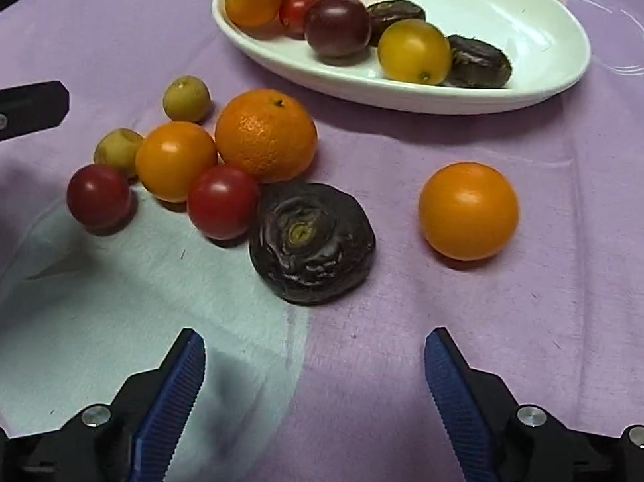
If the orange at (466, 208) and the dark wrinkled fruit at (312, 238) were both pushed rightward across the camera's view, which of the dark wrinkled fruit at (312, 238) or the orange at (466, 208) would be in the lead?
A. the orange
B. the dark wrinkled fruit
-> A. the orange
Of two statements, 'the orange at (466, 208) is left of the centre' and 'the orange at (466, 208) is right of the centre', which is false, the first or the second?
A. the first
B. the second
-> A. the first
